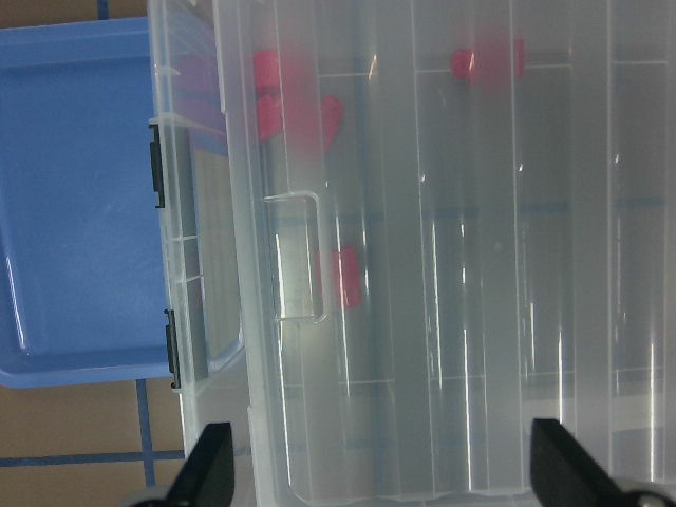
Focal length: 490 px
What depth does the camera see the point at 26,187 at? Round it. Answer in a sentence.
Answer: By my estimate, the point at 26,187 is 48 cm from the camera.
Please tell me the depth of the point at 124,282 as seen from the camera. Round it. Answer in a sentence.
Answer: Looking through the camera, the point at 124,282 is about 50 cm away.
The point at 55,55 — depth? Round it. Answer in a sentence.
Answer: From the lens, the point at 55,55 is about 47 cm away.
